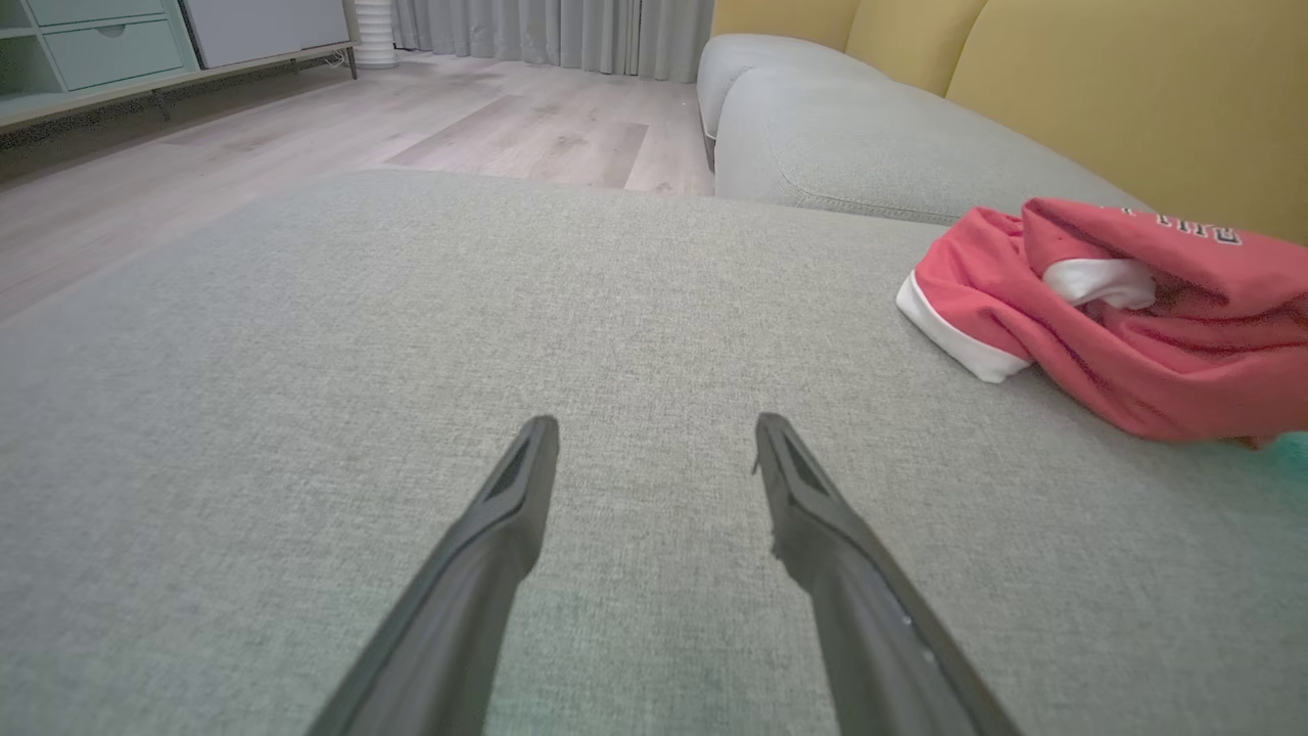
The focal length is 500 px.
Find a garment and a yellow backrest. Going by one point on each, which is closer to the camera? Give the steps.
Garment: at (1125, 349), depth ≈ 17.6 cm
Yellow backrest: at (1125, 92), depth ≈ 78.1 cm
Compare the depths: 17.6 < 78.1
Answer: garment
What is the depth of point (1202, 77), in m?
0.647
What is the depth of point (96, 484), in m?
0.146
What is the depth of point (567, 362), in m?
0.200
